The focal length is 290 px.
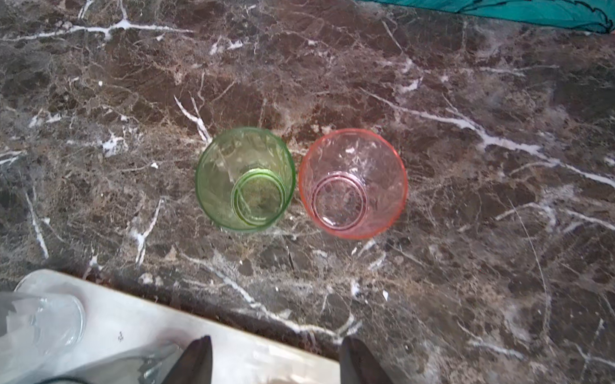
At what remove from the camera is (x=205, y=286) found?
0.298 meters

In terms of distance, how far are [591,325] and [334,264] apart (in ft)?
0.787

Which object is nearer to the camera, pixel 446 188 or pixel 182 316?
pixel 182 316

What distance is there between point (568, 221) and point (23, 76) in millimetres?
666

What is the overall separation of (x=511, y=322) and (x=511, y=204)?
10.9 cm

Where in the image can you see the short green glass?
[244,179]

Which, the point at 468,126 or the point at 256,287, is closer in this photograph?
the point at 256,287

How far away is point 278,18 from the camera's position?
0.367m

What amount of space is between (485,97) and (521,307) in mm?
208

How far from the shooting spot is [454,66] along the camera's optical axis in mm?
357

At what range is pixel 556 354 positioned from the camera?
29.6cm

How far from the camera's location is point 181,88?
13.59 inches

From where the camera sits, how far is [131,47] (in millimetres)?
356

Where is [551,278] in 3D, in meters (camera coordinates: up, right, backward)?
(-0.079, 0.234, -0.310)

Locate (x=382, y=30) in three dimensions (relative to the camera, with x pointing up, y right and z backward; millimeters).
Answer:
(184, 89, -365)

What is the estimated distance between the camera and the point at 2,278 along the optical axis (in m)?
0.292

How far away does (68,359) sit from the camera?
275 millimetres
